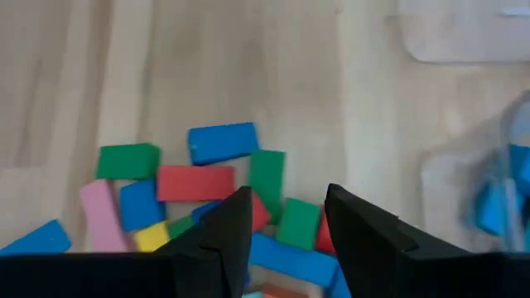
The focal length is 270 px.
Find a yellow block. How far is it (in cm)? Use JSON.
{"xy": [151, 237], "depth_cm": 22.3}
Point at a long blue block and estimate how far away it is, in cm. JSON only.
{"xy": [219, 143], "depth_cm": 23.5}
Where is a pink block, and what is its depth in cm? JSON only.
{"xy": [109, 242], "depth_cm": 22.4}
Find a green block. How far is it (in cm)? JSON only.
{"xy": [129, 161], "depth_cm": 23.3}
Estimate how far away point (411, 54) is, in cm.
26.4
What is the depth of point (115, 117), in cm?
25.9
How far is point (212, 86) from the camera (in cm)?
26.3
